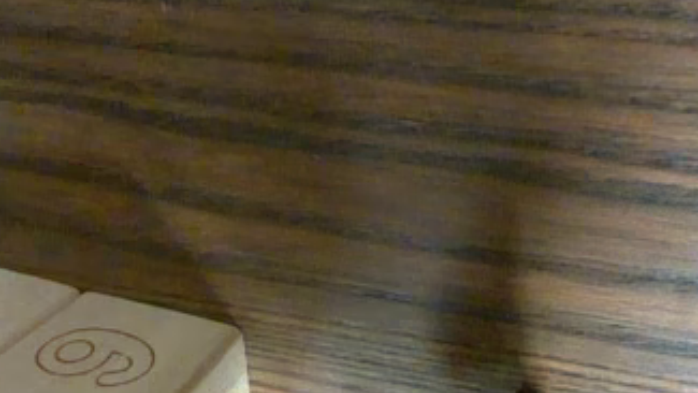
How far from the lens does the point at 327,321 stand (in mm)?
104

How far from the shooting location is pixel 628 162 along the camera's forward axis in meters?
0.077

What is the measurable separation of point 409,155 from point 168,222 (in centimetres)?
4.1

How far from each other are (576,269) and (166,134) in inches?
2.33

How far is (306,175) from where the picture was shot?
9.5cm

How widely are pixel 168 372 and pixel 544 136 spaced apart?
0.063 metres

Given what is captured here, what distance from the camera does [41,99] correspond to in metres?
0.108

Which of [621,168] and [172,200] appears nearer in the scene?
[621,168]

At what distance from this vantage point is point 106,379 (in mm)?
102

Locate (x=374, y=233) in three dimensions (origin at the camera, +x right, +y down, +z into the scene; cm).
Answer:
(0.4, 0.5, 9.4)

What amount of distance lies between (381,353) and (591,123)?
4.6 centimetres

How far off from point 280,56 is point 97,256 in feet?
0.167

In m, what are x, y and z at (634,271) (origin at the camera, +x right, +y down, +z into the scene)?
(0.035, 0.009, 0.082)

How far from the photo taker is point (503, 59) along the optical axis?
0.256 ft

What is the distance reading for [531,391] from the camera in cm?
9.4

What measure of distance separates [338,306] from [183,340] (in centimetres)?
2.5

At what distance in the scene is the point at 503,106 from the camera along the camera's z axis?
0.080m

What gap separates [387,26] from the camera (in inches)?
3.23

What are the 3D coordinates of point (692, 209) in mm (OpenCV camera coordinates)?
(39, 1, 76)

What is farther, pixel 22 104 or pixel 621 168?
pixel 22 104
